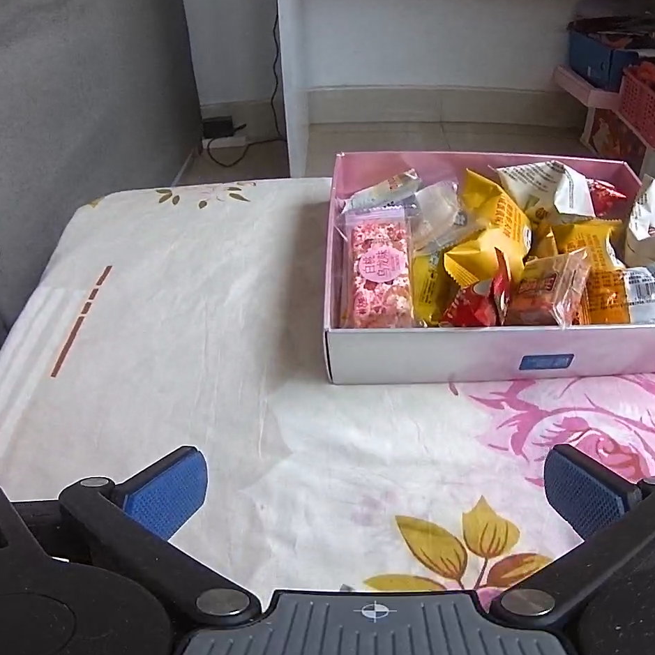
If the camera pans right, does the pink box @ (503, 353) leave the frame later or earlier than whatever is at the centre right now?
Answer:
Later.
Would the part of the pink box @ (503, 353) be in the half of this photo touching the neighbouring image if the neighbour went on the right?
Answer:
Yes.
